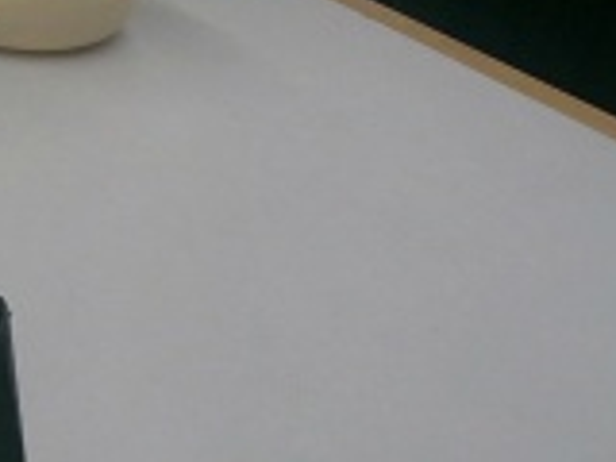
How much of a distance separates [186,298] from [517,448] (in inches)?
4.01

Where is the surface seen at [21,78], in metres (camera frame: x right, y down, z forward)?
(-0.113, -0.059, 0.331)

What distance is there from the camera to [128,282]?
243 mm

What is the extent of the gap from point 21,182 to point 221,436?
0.394 feet

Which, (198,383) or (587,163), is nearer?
(198,383)

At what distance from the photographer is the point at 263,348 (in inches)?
9.17

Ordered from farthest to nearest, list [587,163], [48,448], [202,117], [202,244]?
1. [587,163]
2. [202,117]
3. [202,244]
4. [48,448]

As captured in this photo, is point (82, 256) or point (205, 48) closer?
point (82, 256)

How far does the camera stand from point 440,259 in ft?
0.979

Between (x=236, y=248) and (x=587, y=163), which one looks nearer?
(x=236, y=248)

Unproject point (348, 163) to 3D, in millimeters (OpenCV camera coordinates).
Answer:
(16, -27, 342)

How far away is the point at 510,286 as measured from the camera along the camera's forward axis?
294 millimetres

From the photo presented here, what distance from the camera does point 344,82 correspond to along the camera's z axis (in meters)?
0.416

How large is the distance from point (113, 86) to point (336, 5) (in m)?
0.208

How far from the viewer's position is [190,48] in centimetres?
40.4

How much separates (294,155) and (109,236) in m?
0.101

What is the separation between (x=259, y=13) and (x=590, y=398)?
0.985 feet

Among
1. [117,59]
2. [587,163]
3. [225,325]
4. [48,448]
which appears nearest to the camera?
[48,448]

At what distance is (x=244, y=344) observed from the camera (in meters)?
0.233

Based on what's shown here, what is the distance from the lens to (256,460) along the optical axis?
0.649ft

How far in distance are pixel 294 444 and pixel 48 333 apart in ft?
0.232

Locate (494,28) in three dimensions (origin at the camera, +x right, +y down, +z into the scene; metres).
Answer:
(0.361, -0.389, 1.649)

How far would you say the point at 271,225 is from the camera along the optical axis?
288mm
